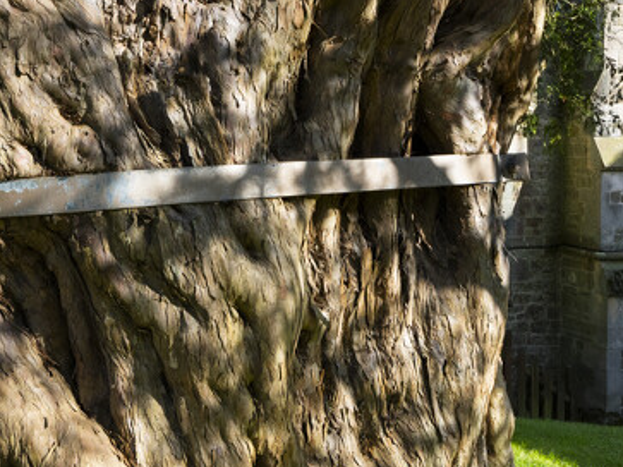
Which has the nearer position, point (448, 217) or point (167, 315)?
point (167, 315)

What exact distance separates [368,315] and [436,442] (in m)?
0.36

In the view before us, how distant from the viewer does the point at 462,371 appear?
269 cm

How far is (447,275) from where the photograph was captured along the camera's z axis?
2773mm

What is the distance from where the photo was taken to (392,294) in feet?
8.63

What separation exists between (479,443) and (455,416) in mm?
270

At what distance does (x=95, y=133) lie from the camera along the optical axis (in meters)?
2.06

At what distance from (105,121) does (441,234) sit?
45.5 inches

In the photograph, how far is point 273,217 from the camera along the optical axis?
224 centimetres

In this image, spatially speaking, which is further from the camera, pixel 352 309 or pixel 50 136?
pixel 352 309

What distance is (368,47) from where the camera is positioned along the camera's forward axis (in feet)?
8.20

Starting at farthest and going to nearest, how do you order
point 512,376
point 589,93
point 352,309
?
point 512,376 → point 589,93 → point 352,309

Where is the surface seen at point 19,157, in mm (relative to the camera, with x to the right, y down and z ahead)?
(-632, -163, 2017)

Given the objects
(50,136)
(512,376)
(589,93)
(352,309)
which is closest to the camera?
(50,136)

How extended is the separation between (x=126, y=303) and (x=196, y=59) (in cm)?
58

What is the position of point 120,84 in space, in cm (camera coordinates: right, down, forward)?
(-43, -33, 211)

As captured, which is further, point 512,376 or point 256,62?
point 512,376

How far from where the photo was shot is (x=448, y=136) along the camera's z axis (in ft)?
9.02

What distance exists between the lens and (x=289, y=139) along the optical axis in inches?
94.5

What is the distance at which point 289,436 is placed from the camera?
2.29 metres

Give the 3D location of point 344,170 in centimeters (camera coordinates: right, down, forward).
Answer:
(8, -16, 239)

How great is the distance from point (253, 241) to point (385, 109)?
0.65 meters

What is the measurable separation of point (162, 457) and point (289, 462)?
0.34 metres
